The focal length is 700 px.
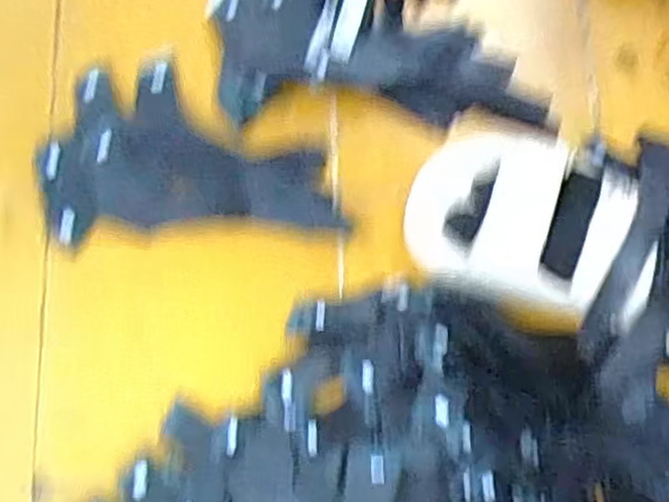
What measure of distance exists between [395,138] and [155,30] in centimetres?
19.3

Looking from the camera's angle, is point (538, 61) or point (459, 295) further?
point (538, 61)

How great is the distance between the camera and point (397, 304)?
18.74 inches

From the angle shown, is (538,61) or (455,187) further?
(538,61)

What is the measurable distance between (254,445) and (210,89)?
0.826 ft

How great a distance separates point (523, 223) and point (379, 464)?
181 mm

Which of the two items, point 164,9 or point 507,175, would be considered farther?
point 164,9

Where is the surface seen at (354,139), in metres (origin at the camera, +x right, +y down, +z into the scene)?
(0.014, -0.081, 0.505)

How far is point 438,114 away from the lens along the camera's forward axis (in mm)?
516

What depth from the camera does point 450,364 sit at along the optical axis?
1.415 feet

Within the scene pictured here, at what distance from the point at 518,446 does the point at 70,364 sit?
11.69 inches

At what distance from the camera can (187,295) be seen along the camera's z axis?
48.0 cm

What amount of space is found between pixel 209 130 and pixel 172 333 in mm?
147

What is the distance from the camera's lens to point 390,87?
0.51 meters

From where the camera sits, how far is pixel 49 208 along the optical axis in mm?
472

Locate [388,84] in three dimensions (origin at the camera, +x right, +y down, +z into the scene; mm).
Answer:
(39, -121, 507)

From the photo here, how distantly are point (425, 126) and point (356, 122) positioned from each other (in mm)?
53

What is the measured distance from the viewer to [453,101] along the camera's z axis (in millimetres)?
518

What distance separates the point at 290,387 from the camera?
0.46m

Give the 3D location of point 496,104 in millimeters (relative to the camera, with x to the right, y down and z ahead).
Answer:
(122, -110, 523)

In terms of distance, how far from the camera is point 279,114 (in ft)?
1.63
